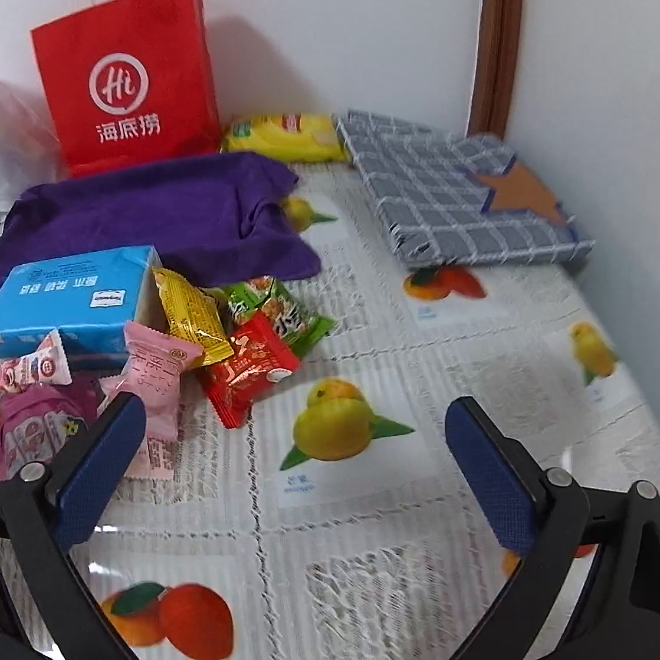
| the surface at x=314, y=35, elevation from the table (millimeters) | 174 |
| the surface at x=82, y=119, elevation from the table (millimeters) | 113 |
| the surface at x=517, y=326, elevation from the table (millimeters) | 0 |
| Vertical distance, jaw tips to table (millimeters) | 100 |
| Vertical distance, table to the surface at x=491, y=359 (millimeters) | 0 |
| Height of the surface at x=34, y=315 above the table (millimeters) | 54 |
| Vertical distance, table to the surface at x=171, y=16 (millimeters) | 224 |
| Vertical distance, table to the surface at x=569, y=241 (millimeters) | 26 |
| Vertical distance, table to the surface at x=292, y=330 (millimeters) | 15 |
